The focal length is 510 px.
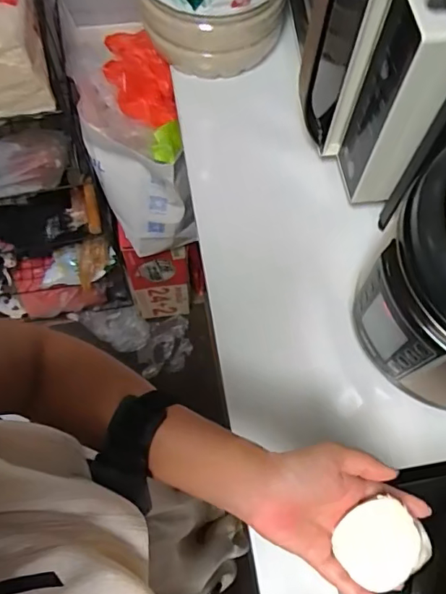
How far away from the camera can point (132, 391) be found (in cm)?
40.0

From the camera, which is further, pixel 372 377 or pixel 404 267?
pixel 372 377

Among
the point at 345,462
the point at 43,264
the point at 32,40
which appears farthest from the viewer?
the point at 43,264

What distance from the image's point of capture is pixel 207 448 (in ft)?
1.217

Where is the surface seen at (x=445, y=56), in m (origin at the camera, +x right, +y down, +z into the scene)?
(0.215, -0.227, 0.505)

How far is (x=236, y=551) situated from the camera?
2.254 ft

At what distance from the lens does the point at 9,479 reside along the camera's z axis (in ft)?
0.801

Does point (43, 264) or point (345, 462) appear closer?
point (345, 462)

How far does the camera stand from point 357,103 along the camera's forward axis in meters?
0.667

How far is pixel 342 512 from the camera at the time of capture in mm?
378

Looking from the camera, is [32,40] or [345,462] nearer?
[345,462]

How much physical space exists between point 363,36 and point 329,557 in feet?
1.787

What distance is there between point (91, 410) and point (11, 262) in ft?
3.346

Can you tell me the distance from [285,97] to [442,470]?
0.637 m

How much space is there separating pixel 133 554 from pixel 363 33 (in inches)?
22.79

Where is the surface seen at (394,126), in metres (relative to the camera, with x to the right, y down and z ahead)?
(0.197, -0.191, 0.596)

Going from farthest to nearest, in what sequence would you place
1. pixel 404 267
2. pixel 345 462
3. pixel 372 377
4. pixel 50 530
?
pixel 372 377 → pixel 404 267 → pixel 345 462 → pixel 50 530

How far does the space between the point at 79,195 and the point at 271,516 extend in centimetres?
93.8

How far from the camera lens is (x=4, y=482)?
0.792ft

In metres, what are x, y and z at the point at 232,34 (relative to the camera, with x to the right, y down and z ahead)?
(0.015, -0.373, 0.772)

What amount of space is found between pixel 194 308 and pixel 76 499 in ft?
3.815

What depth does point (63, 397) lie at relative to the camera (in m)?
0.387

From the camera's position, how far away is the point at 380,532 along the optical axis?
0.358m
